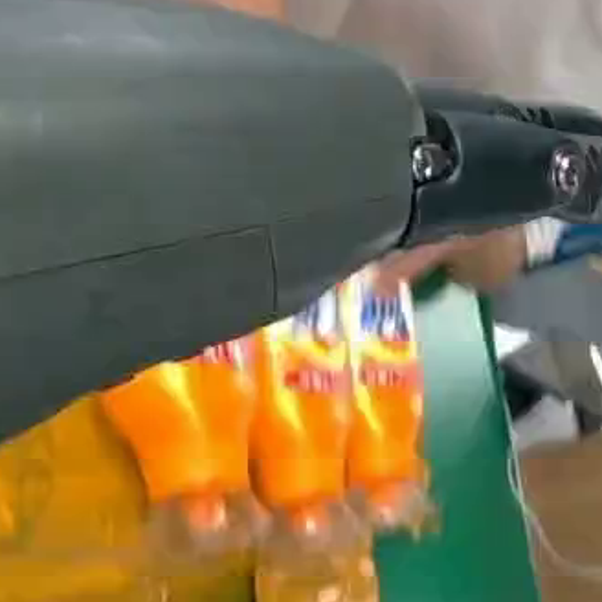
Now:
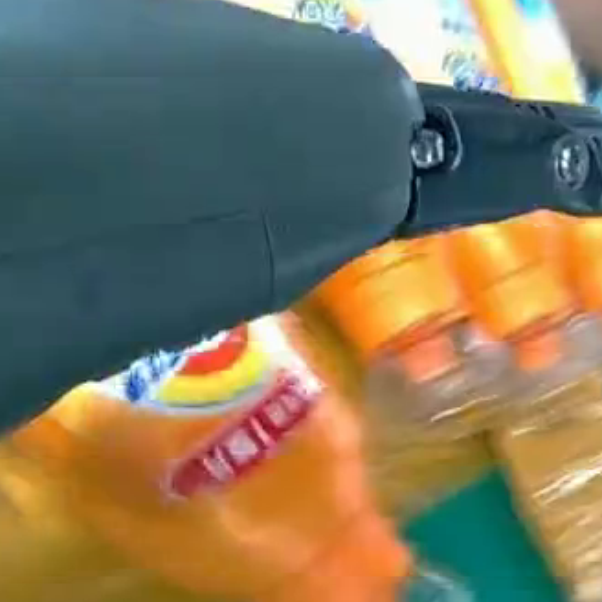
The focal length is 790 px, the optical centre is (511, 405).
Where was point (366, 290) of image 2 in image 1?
[173, 449]
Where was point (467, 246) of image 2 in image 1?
[271, 425]
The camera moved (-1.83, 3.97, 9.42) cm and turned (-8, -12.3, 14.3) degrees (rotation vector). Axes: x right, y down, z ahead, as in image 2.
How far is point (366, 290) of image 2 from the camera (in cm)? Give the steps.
In image 1: (173, 449)
Lens distortion: small
Corrected for the turn = (173, 449) rotated by (8, 12.3, -14.3) degrees = (365, 396)
Disparity in y = 396 − 290 = 106 px
Pixels from centre = 396 − 405 = -9 px
Depth = (focal length × move down − pixels from centre × move ahead) ÷ disparity = (790 × 3.97 − (-9) × 9.42) ÷ 106 = (3136.3 − (-84.78)) ÷ 106 = 3221.08 ÷ 106 = 30.4 cm
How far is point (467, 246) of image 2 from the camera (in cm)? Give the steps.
In image 1: (271, 425)
Lens distortion: small
Corrected for the turn = (271, 425) rotated by (8, 12.3, -14.3) degrees = (444, 352)
Disparity in y = 352 − 246 = 106 px
Pixels from centre = 352 − 405 = -53 px
Depth = (focal length × move down − pixels from centre × move ahead) ÷ disparity = (790 × 3.97 − (-53) × 9.42) ÷ 106 = (3136.3 − (-499.26)) ÷ 106 = 3635.56 ÷ 106 = 34.3 cm
